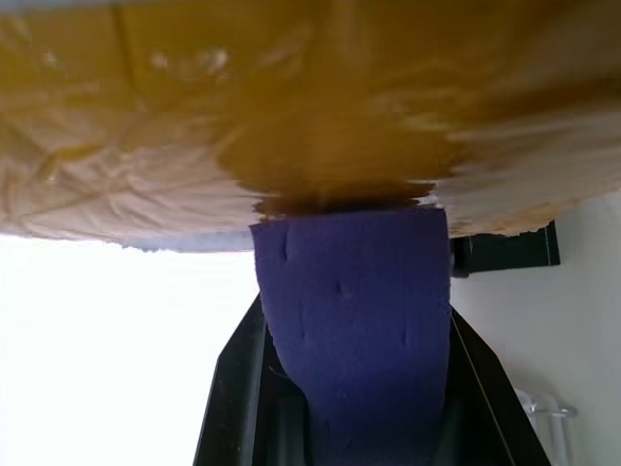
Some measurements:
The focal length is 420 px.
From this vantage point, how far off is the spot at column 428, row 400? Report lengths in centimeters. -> The depth of the spot at column 428, row 400 is 6.3 centimeters.
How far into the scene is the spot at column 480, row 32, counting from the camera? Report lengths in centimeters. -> The range from the camera to the spot at column 480, row 32 is 3.6 centimeters.
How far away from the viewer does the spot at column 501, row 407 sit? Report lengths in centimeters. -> The estimated depth of the spot at column 501, row 407 from the camera is 6.1 centimeters.
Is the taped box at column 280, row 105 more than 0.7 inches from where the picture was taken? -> yep
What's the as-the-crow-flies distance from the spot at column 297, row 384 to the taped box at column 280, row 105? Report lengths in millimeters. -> distance from the spot at column 297, row 384 to the taped box at column 280, row 105 is roughly 41 millimeters
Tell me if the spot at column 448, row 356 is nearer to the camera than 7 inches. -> yep
